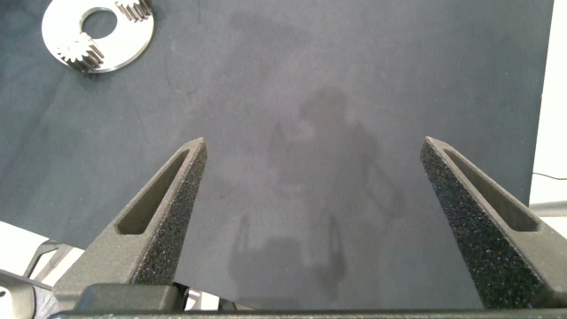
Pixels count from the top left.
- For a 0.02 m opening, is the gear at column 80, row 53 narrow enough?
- nope
